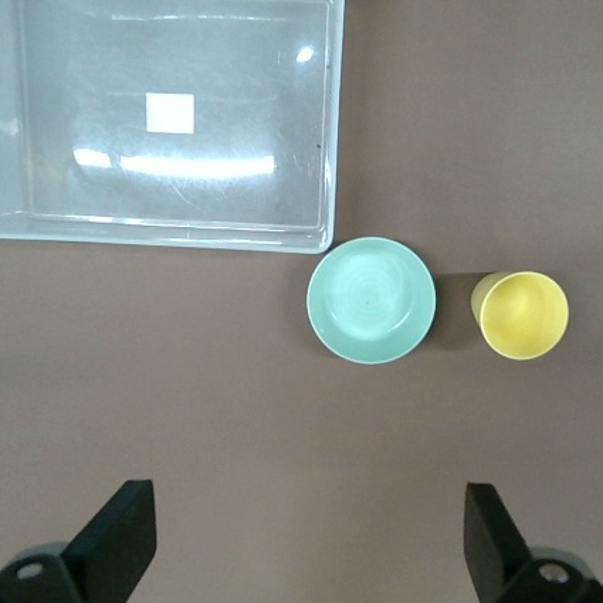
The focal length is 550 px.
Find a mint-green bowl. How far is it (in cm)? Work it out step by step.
Location: (372, 295)
Endpoints: (326, 346), (416, 255)
Size in pixels = sqrt((416 - 326)**2 + (346 - 255)**2) = 128 px
Real size ~ 12.4 cm
Distance = focal length * real size / size in pixels = 550 * 12.4 / 128 = 53.3 cm
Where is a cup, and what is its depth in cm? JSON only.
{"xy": [519, 310], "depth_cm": 54.9}
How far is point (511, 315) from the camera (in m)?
0.553
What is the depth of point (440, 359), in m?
0.569
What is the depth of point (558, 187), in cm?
53.4
